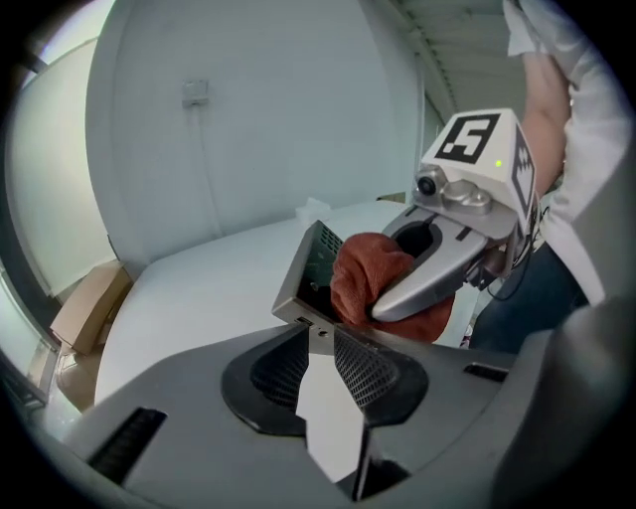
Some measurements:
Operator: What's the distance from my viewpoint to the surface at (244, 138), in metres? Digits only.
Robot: 0.405
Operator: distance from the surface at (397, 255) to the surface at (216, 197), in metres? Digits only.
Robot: 0.557
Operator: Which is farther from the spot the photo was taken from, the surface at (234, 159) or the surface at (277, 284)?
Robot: surface at (234, 159)
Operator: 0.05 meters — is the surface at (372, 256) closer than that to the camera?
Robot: no
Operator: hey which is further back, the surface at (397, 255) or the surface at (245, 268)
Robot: surface at (245, 268)
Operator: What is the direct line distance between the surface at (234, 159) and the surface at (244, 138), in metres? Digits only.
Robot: 0.082
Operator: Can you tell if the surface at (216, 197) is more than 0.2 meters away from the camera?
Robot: yes
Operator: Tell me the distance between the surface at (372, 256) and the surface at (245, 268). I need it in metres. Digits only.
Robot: 0.298
